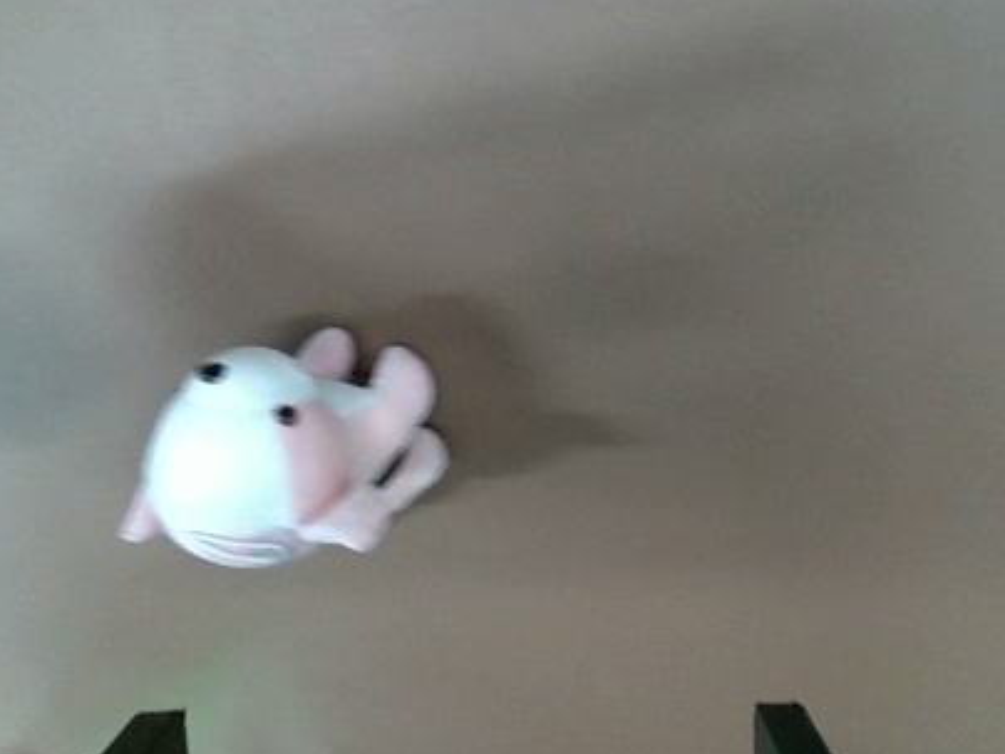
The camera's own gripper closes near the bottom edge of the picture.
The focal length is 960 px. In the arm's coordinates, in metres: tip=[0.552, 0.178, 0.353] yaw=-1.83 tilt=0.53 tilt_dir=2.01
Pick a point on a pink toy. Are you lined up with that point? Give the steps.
Pink toy: pixel (279, 457)
Going straight down, the gripper lands at: (812, 196)
Error right in the picture ≈ -0.221 m
Error up in the picture ≈ -0.116 m
Picture right, in the arm's axes = (cos(yaw), sin(yaw)) = (cos(-1.83), sin(-1.83)) = (-0.256, -0.967)
Picture up, in the arm's axes = (-sin(yaw), cos(yaw)) = (0.967, -0.256)
Move = error right · picture right + error up · picture up = -0.221 · (-0.256, -0.967) + (-0.116) · (0.967, -0.256) = (-0.056, 0.243) m
New position = tip + move = (0.552, 0.178) + (-0.056, 0.243) = (0.496, 0.421) m
Distance to move = √((-0.056)² + 0.243²) = 0.249 m
Lined up (within 0.02 m)? 0.249 ≥ 0.02, so no
